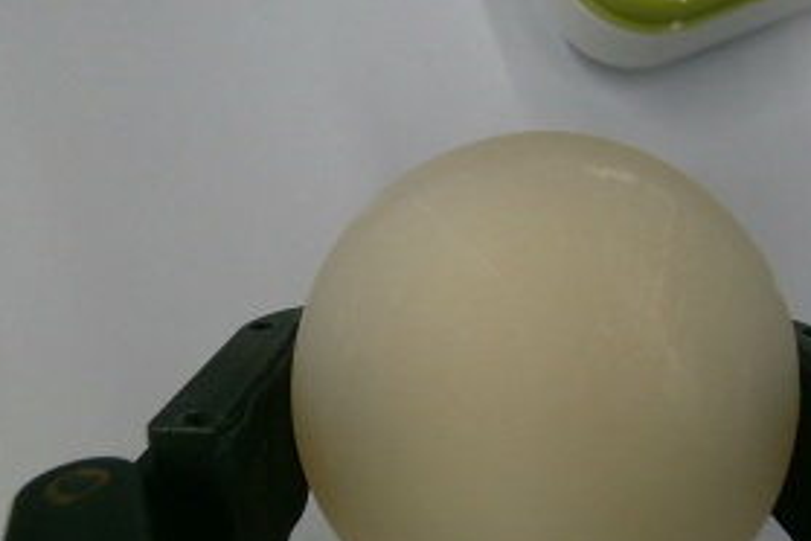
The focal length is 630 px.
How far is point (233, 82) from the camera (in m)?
0.175
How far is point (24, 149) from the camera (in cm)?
17.4
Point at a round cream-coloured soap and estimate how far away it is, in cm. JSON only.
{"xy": [547, 367], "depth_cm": 6.7}
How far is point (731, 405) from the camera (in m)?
0.071
